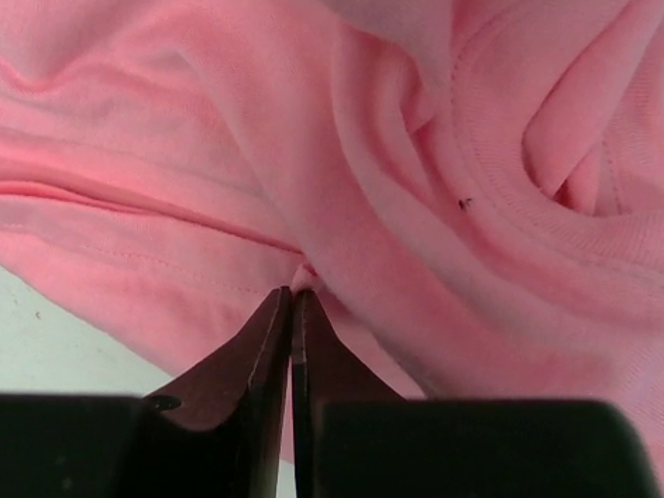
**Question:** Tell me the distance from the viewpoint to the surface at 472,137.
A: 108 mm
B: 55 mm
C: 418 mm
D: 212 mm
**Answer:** A

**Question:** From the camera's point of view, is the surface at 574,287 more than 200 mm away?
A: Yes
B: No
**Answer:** B

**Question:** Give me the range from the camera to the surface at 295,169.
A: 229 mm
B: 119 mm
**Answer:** B

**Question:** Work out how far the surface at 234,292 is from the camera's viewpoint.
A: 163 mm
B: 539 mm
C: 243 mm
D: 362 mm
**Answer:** A

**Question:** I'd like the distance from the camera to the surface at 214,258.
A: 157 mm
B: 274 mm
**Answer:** A

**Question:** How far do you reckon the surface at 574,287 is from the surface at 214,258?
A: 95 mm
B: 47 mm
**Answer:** A

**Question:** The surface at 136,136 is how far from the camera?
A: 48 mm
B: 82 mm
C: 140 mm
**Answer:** C

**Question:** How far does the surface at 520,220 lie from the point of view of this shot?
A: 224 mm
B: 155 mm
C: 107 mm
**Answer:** C

